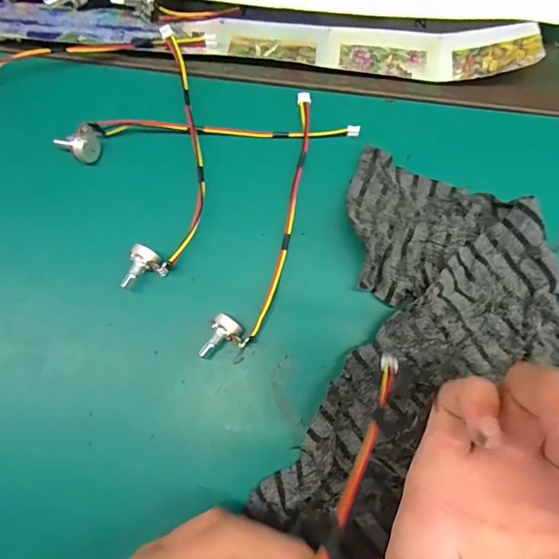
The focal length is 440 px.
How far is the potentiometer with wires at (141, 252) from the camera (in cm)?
25.2
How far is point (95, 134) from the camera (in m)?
0.248
